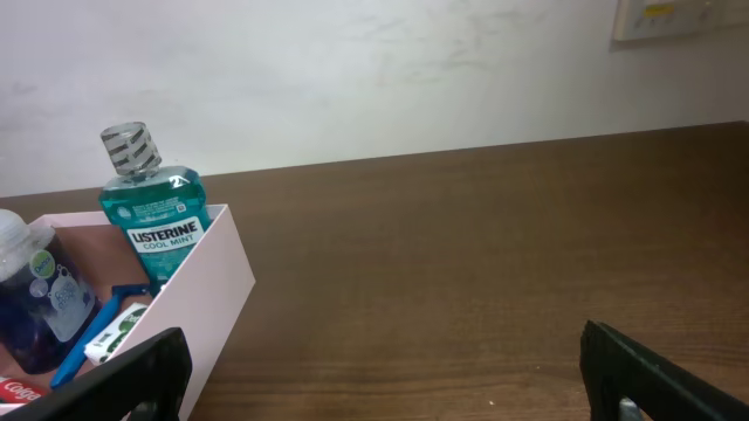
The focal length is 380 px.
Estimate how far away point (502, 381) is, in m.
0.27
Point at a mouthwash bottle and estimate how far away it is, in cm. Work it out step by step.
Location: (152, 199)
Opposite edges: (112, 223), (198, 174)
Size in pixels = sqrt((198 - 112)**2 + (223 - 174)**2) = 99 px
True size ~ 7.9 cm
Distance from the camera = focal length * true size / size in pixels = 380 * 7.9 / 99 = 30.3 cm
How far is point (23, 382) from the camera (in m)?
0.28
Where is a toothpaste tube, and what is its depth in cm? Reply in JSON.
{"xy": [19, 392], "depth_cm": 27.0}
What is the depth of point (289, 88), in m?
0.57
